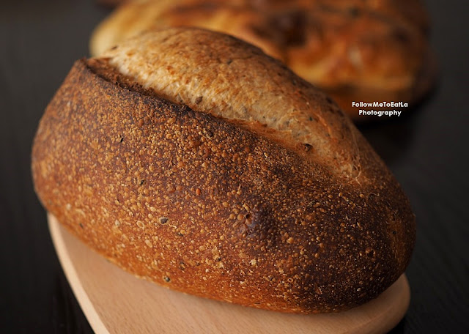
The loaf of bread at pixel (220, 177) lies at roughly 48.5cm from the camera.
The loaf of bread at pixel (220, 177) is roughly 13.9cm across.
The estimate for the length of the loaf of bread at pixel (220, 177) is 21.5cm.
